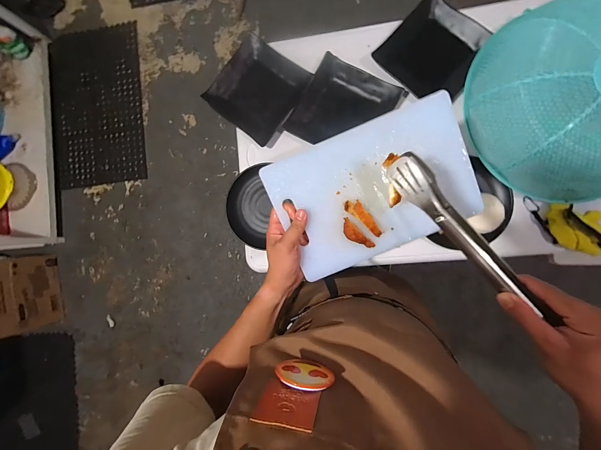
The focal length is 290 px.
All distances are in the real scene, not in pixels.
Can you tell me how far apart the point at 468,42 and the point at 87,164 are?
1779mm

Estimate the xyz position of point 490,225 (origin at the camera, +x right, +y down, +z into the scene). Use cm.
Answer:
(43.0, 0.2, 64.7)

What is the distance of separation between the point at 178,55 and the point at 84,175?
2.685 feet

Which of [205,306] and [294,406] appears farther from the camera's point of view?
[205,306]

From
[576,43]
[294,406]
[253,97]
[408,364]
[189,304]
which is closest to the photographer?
[294,406]

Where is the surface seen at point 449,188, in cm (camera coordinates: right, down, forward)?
(23.1, -5.6, 44.3)

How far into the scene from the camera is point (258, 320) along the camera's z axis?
44.4cm

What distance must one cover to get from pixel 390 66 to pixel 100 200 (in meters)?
1.590

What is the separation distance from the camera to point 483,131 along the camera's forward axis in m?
0.636

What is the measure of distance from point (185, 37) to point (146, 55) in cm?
22.6

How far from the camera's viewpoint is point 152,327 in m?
1.521

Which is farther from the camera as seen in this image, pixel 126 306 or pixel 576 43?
pixel 126 306

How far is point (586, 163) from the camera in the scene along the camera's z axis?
551 mm

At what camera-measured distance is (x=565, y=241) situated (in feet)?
2.072

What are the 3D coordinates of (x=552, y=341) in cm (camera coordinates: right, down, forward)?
(25.2, 11.7, 28.6)

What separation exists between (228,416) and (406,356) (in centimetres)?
18.0

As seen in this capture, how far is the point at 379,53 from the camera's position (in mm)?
696

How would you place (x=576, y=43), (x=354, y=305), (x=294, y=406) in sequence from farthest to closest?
(x=576, y=43), (x=354, y=305), (x=294, y=406)

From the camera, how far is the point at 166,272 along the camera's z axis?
1509 millimetres

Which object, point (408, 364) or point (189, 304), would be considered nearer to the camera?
point (408, 364)

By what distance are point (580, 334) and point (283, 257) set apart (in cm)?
33.4

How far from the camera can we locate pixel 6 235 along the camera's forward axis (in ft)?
5.027

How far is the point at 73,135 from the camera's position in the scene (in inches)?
60.34
